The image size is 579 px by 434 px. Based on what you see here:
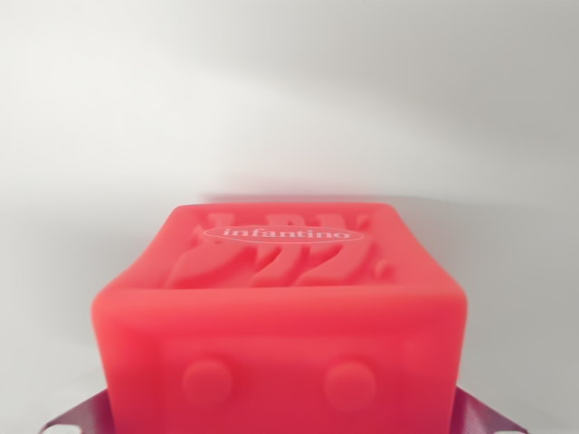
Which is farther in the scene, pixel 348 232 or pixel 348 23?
pixel 348 23

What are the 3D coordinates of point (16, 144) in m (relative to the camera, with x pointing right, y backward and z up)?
(-0.072, -0.119, 0.019)

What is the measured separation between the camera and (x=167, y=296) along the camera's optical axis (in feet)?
0.212

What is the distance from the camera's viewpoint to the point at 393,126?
0.386ft

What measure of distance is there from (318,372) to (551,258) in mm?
91

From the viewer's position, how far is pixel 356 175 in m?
0.121

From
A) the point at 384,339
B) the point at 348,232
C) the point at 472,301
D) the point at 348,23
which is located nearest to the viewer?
the point at 384,339

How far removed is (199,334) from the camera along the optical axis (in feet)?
0.211

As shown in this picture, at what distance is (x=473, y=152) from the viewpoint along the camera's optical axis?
120 mm

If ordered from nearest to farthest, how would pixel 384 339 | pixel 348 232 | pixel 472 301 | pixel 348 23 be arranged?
1. pixel 384 339
2. pixel 348 232
3. pixel 348 23
4. pixel 472 301

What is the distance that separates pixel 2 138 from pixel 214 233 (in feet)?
0.237

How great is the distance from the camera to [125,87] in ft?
0.377

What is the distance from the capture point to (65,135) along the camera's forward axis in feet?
0.387

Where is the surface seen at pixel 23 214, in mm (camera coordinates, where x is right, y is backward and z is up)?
(-73, -124, 1)

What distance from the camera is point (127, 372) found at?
0.066 meters

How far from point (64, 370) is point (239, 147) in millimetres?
85

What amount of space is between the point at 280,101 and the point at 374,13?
0.100 feet

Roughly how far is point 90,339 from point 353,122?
9.7 centimetres

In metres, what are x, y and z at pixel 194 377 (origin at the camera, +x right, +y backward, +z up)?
(-0.014, -0.065, -0.023)

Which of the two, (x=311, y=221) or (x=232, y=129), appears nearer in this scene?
(x=311, y=221)

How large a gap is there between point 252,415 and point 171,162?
0.236ft

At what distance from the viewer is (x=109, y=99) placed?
0.116m

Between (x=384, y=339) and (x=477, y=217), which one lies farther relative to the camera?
(x=477, y=217)
